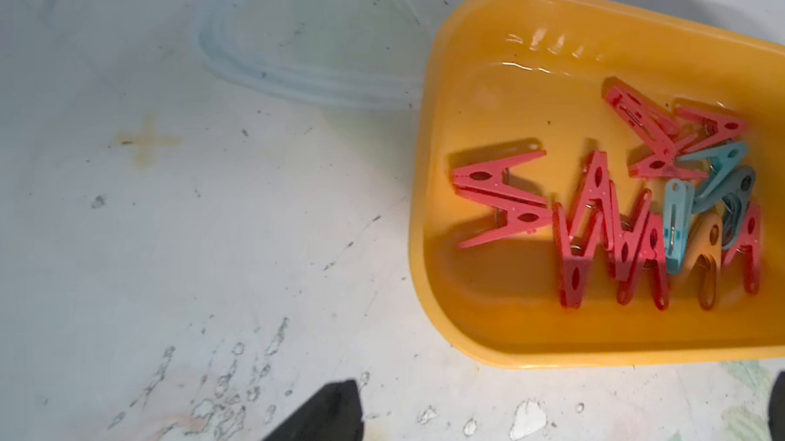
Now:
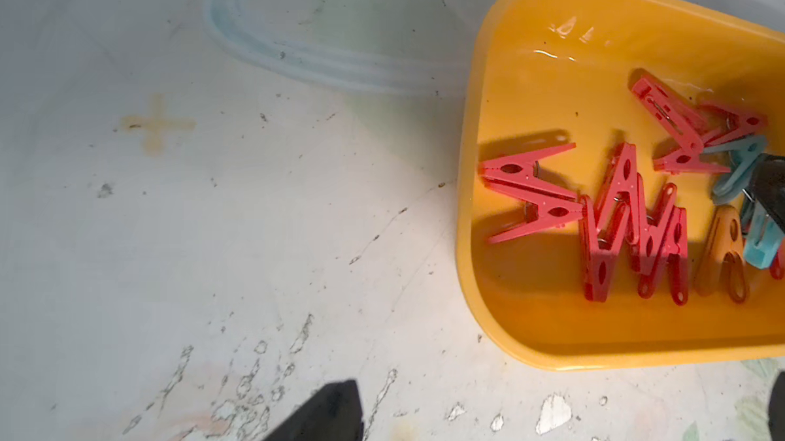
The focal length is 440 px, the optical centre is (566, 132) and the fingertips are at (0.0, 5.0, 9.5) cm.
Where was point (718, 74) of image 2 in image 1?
[694, 81]
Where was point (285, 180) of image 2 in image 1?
[264, 190]
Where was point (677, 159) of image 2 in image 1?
[651, 165]
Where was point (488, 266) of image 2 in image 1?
[459, 271]
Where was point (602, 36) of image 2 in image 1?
[570, 47]
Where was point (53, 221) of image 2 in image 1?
[50, 230]
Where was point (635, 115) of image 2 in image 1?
[610, 123]
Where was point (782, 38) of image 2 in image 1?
[753, 42]
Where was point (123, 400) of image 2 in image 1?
[109, 397]
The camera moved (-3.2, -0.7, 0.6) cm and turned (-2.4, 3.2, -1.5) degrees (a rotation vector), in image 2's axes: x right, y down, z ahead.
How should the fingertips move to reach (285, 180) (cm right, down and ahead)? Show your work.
In image 1: (264, 190)
Lens distortion: small
With the camera's turn undone = (264, 190) rotated by (2.4, -3.2, 1.5) degrees = (227, 165)
Disparity in x = 227 - 285 = -58 px
Pixels from centre = 227 - 566 = -339 px
Depth = (focal length * move right - pixels from centre * move ahead) / disparity = (440 * (-3.2) - (-339) * 0.6) / (-58) = (-1408 - (-203.4)) / (-58) = -1204.6 / (-58) = 20.8 cm
Right of the camera ≈ -13.2 cm
Down from the camera ≈ 2.1 cm
From the fingertips = (right, down, depth) - fingertips = (-13.2, 2.1, 20.8) - (0.0, 5.0, 9.5) = (-13.2, -2.9, 11.3) cm
Between the fingers? no
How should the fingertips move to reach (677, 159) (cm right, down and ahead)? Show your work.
In image 1: (651, 165)
Lens distortion: small
With the camera's turn undone = (651, 165) rotated by (2.4, -3.2, 1.5) degrees = (625, 148)
Disparity in x = 625 - 677 = -52 px
Pixels from centre = 625 - 566 = 59 px
Depth = (focal length * move right - pixels from centre * move ahead) / disparity = (440 * (-3.2) - 59 * 0.6) / (-52) = (-1408 - 35.4) / (-52) = -1443.4 / (-52) = 27.8 cm
Right of the camera = (x - centre x) * depth / focal length = (677 - 566) * 27.8 / 440 = 7.0 cm
Down from the camera = (y - centre y) * depth / focal length = (159 - 132) * 27.8 / 440 = 1.7 cm
From the fingertips = (right, down, depth) - fingertips = (7.0, 1.7, 27.8) - (0.0, 5.0, 9.5) = (7.0, -3.3, 18.3) cm
Between the fingers? no
